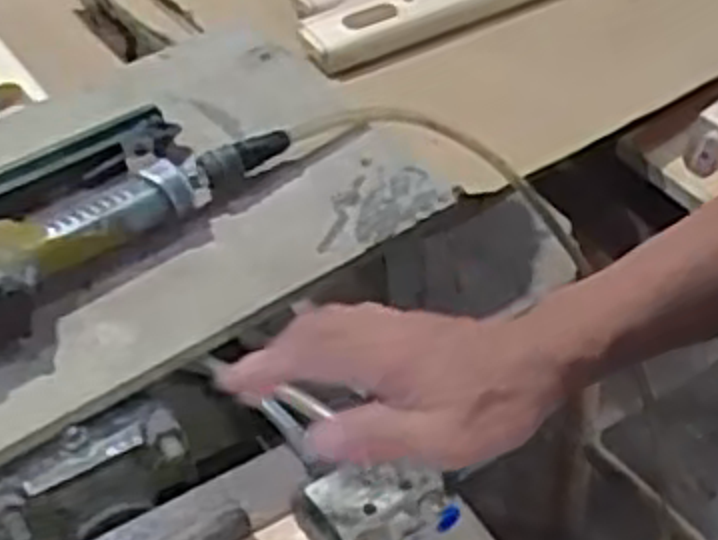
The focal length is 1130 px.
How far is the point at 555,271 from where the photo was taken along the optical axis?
2.027 meters

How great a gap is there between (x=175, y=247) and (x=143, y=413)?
0.116 metres

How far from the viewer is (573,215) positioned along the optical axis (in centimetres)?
114.8

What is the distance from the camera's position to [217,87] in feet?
2.761

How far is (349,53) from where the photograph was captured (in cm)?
106.2

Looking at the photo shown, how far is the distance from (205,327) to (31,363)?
10.1 centimetres

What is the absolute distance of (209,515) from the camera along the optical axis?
62.1cm

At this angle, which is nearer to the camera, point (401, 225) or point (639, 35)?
point (401, 225)

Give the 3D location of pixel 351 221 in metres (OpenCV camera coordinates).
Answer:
(-0.005, -0.032, 0.740)

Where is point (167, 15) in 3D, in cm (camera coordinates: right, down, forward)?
(-19.6, -26.3, 118.9)

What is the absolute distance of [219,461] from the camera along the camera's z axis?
31.02 inches

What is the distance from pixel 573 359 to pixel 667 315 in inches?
2.06

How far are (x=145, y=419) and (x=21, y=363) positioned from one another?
0.261ft

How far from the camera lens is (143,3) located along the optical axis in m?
1.192

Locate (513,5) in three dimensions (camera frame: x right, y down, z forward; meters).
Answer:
(0.153, -0.263, 1.115)

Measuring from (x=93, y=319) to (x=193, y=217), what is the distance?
0.094 metres

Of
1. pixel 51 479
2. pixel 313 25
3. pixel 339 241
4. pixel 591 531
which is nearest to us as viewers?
pixel 51 479

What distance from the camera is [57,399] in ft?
2.168

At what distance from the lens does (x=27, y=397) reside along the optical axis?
0.664m

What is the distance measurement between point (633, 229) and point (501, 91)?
0.220m

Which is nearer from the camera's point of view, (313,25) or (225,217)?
(225,217)

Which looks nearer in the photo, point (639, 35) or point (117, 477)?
point (117, 477)

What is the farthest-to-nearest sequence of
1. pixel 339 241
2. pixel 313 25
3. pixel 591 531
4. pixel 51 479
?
pixel 591 531 > pixel 313 25 > pixel 339 241 > pixel 51 479
